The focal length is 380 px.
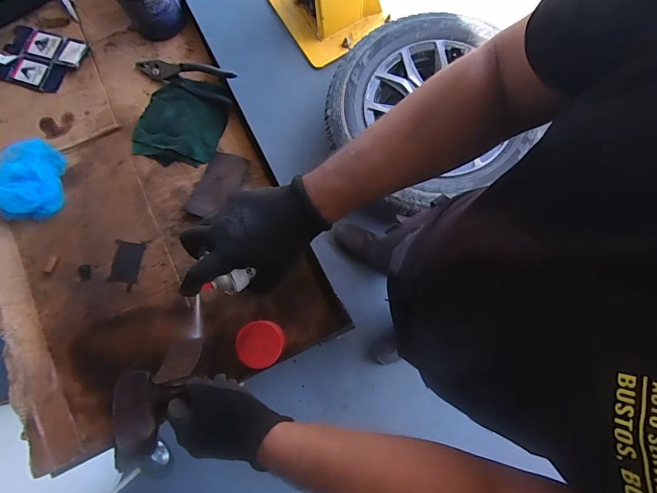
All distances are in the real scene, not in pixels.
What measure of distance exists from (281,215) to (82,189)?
44.9 centimetres

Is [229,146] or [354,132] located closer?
[229,146]

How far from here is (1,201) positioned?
0.581 metres

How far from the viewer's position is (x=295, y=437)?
0.372 meters

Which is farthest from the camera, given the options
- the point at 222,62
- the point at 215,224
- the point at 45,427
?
the point at 222,62

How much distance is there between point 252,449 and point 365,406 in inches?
39.37

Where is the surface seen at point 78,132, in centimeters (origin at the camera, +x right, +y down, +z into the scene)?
(-43.3, -19.8, 66.4)

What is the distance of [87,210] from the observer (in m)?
0.629

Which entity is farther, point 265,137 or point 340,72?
point 265,137

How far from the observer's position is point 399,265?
1.990 ft

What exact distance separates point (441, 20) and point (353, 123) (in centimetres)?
48.3

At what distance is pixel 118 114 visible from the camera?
67.1 cm

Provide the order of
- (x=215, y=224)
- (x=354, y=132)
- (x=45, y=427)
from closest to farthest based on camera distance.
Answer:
(x=215, y=224)
(x=45, y=427)
(x=354, y=132)

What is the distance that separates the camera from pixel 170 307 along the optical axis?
0.592 m

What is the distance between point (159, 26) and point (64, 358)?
57.3 centimetres

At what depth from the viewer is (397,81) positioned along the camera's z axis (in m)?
1.293

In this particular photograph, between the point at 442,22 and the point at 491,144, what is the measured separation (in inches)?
45.61

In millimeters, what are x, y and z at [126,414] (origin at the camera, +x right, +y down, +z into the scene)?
(-269, 223, 508)

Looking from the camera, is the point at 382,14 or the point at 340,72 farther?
the point at 382,14

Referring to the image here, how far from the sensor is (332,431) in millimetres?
387

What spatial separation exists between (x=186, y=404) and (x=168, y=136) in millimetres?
442

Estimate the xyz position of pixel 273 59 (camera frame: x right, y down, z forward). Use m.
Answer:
(-0.230, -0.784, 1.601)

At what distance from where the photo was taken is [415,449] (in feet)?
1.194
